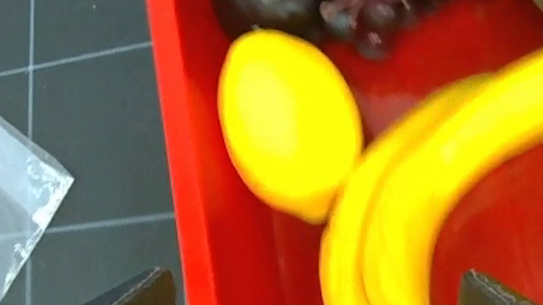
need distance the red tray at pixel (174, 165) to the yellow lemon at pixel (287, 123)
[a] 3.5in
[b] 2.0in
[b] 2.0in
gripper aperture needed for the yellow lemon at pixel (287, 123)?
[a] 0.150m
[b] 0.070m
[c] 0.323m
[b] 0.070m
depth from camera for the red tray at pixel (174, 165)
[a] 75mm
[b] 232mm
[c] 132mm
[b] 232mm
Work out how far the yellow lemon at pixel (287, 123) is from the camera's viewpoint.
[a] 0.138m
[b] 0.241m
[b] 0.241m
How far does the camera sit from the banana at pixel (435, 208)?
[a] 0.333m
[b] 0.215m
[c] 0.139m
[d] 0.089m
[b] 0.215m
